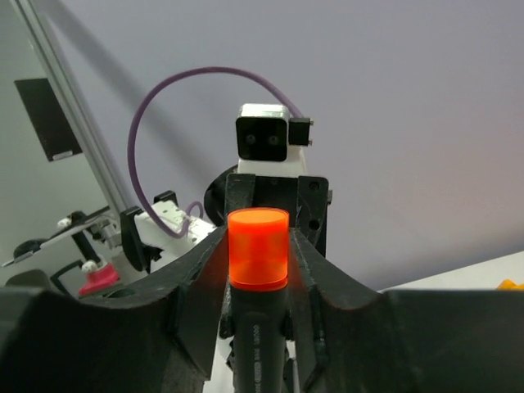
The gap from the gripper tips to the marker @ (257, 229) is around 1.6 cm.
